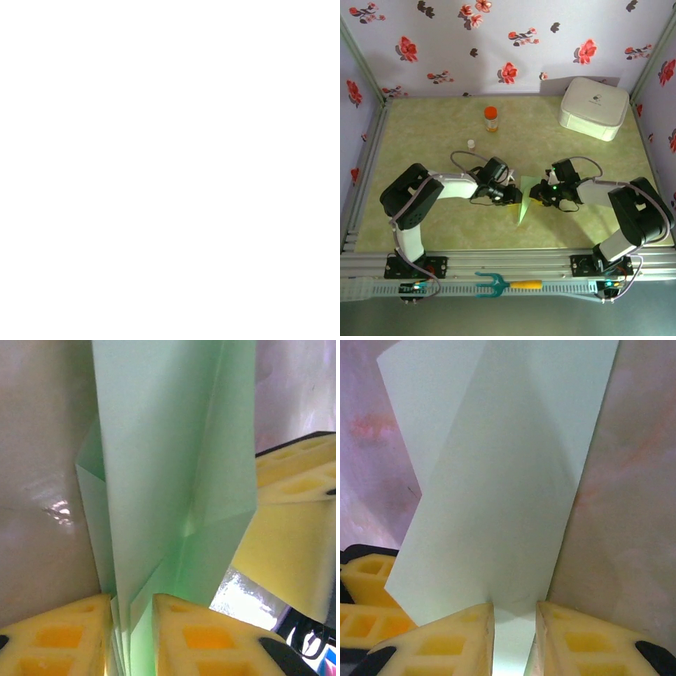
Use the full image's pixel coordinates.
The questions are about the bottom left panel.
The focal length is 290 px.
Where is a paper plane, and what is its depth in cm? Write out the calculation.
Location: (165, 455)
Edge pixels: (82, 499), (256, 499)
Span in the image = 256 - 82 = 174 px
Actual span: about 5.0 cm
Depth = focal length * actual span / span in the image = 290 * 5.0 / 174 = 8.3 cm
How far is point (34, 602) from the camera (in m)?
0.076
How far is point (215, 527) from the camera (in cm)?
9.5
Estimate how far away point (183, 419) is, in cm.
9.3
